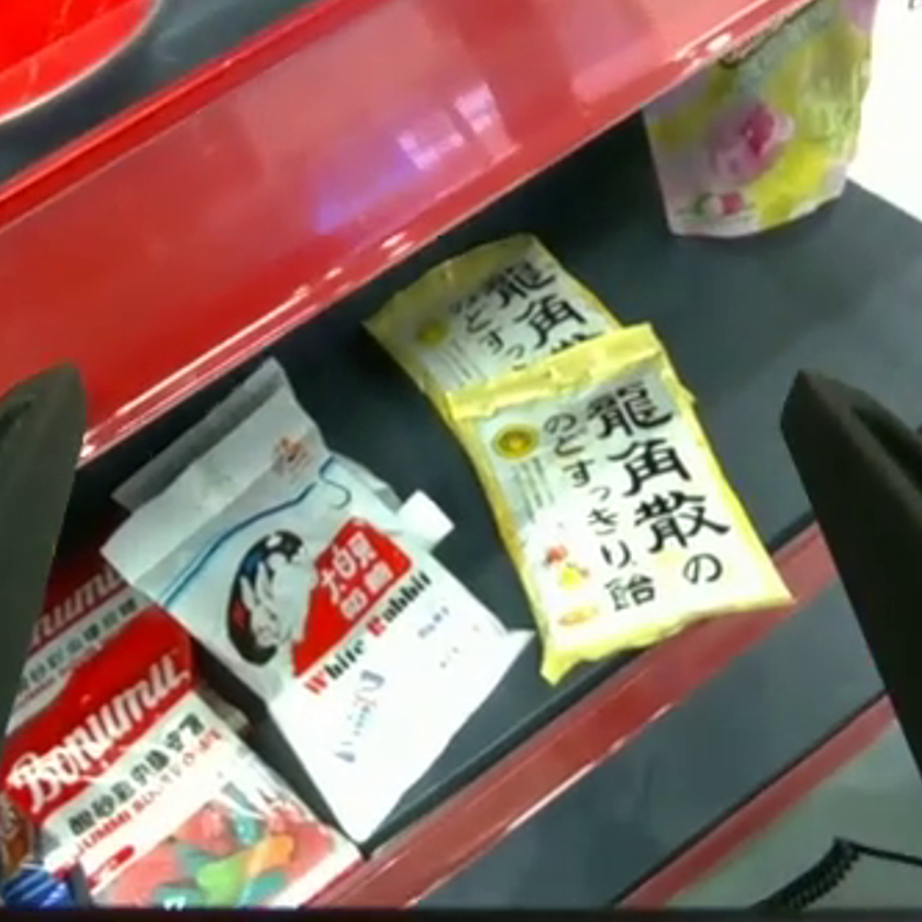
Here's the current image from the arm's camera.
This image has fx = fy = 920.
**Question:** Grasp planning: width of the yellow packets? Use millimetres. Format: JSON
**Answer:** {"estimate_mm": 124}

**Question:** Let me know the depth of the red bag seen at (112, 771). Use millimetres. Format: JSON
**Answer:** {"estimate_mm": 480}

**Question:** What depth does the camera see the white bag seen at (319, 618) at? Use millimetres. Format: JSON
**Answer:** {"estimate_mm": 500}

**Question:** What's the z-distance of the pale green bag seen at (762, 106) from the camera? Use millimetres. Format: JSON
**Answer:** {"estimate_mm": 565}

